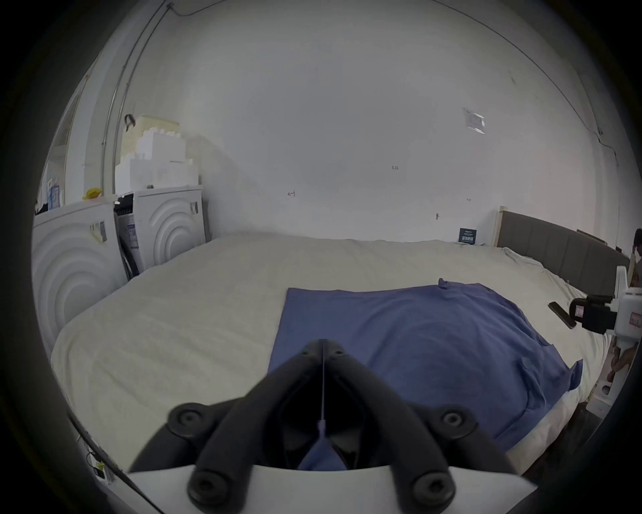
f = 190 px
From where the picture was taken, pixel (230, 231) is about 124.6 cm away.
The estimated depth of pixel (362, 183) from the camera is 110.8 cm.
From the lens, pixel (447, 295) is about 46.2 cm away.
